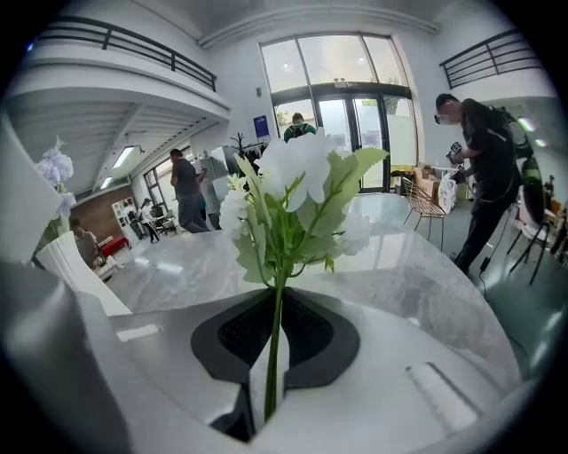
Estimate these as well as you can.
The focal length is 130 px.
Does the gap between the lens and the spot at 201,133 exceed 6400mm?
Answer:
No
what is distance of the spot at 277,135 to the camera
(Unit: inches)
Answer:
I'd estimate 107in.
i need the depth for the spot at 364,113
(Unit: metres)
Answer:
Approximately 2.22m.
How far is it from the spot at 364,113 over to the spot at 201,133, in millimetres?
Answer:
roughly 4011mm
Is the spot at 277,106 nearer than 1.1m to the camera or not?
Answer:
No
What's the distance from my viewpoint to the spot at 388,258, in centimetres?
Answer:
Approximately 24cm.
